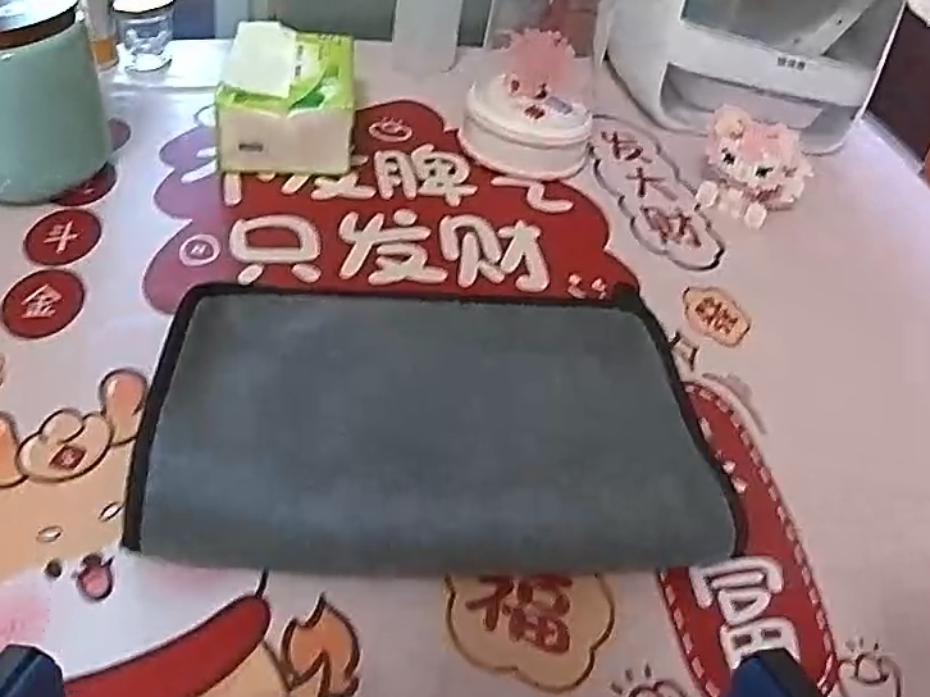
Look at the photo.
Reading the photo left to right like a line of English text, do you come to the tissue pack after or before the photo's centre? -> before
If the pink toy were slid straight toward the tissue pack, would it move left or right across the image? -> left
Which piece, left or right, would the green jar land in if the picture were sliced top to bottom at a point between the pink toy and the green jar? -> left
